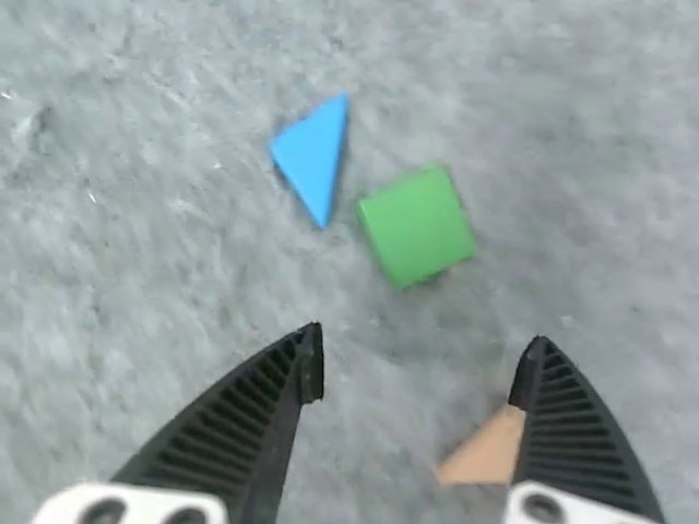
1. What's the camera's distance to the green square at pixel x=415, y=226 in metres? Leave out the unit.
0.179
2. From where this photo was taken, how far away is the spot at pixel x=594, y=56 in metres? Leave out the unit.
0.201
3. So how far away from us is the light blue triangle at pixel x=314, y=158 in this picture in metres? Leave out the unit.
0.173
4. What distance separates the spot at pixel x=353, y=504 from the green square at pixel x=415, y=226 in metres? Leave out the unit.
0.110
